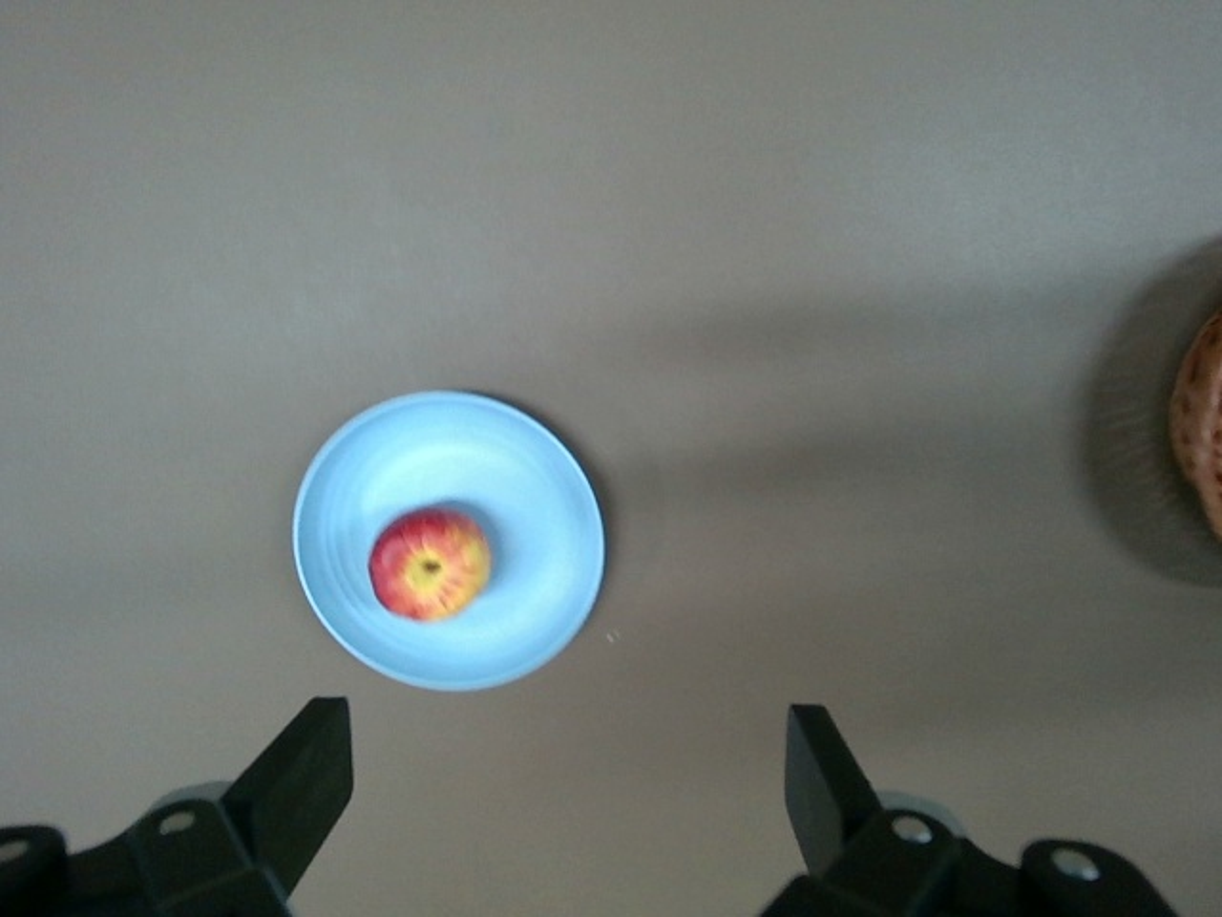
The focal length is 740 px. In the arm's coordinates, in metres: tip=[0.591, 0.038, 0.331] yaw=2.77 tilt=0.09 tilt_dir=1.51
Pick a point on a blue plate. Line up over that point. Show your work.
Blue plate: at (461, 449)
Where the gripper would land: (587, 480)
Error right in the picture ≈ -0.083 m
Error up in the picture ≈ 0.019 m
Picture right, in the arm's axes = (cos(yaw), sin(yaw)) = (cos(2.77), sin(2.77)) = (-0.932, 0.363)
Picture up, in the arm's axes = (-sin(yaw), cos(yaw)) = (-0.363, -0.932)
Move = error right * picture right + error up * picture up = -0.083 * (-0.932, 0.363) + 0.019 * (-0.363, -0.932) = (0.070, -0.048) m
Target = tip + move = (0.591, 0.038) + (0.070, -0.048) = (0.661, -0.010) m
Distance to move = sqrt(0.070^2 + (-0.048)^2) = 0.085 m
Lined up before the move (within 0.02 m)? 0.085 >= 0.02, so no
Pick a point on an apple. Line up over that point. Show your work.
Apple: at (430, 562)
Where the gripper would land: (587, 480)
Error right in the picture ≈ -0.094 m
Error up in the picture ≈ -0.040 m
Picture right, in the arm's axes = (cos(yaw), sin(yaw)) = (cos(2.77), sin(2.77)) = (-0.932, 0.363)
Picture up, in the arm's axes = (-sin(yaw), cos(yaw)) = (-0.363, -0.932)
Move = error right * picture right + error up * picture up = -0.094 * (-0.932, 0.363) + (-0.040) * (-0.363, -0.932) = (0.102, 0.003) m
Target = tip + move = (0.591, 0.038) + (0.102, 0.003) = (0.693, 0.041) m
Distance to move = sqrt(0.102^2 + 0.003^2) = 0.102 m
Lined up before the move (within 0.02 m)? 0.102 >= 0.02, so no
